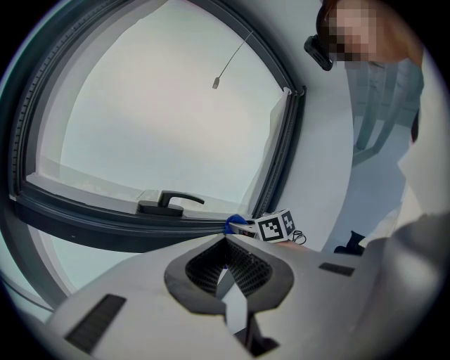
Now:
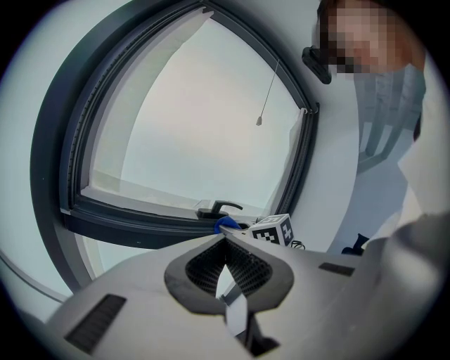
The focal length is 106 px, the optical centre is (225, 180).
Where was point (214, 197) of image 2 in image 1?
[164, 187]
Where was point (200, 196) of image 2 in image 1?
[146, 186]
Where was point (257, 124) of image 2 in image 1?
[214, 86]
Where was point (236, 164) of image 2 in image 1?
[193, 144]
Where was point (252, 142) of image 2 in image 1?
[216, 117]
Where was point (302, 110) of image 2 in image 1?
[285, 91]
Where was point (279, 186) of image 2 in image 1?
[258, 177]
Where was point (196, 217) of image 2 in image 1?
[135, 212]
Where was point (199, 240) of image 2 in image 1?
on the gripper
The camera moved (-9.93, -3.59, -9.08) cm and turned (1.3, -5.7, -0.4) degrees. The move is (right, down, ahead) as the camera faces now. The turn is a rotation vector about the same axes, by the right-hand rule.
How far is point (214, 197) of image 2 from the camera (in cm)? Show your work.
Same point in image 1: (164, 187)
Lens distortion: too large to triangulate
Estimated depth ≈ 36.8 cm
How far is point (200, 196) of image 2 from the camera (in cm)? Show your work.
Same point in image 1: (146, 186)
Lens distortion: too large to triangulate
Estimated depth ≈ 34.0 cm
